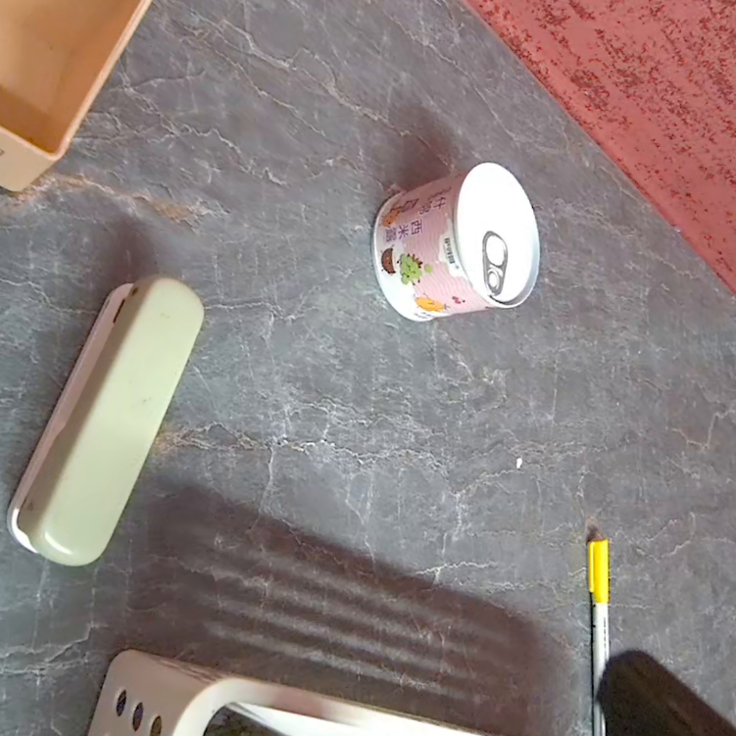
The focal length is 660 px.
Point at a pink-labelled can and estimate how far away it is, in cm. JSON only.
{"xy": [456, 230], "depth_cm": 34.1}
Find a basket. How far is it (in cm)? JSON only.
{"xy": [155, 708], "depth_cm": 22.3}
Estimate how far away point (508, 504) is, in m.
0.438
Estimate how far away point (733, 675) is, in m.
0.622
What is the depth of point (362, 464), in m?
0.363
